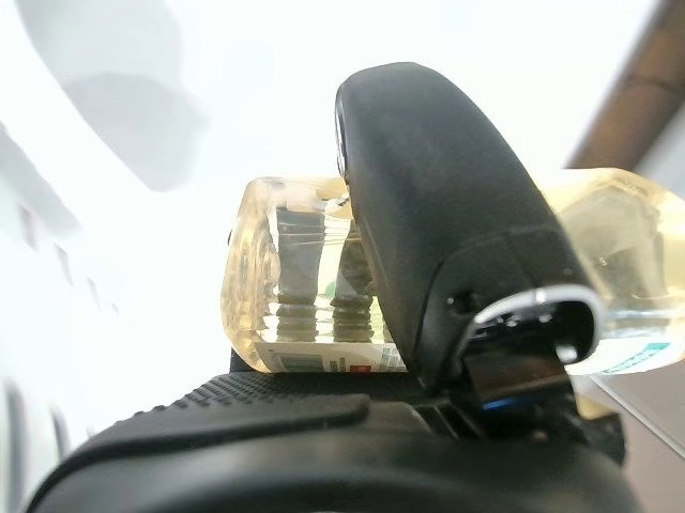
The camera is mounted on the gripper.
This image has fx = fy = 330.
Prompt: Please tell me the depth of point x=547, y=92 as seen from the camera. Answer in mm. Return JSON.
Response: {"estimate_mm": 223}

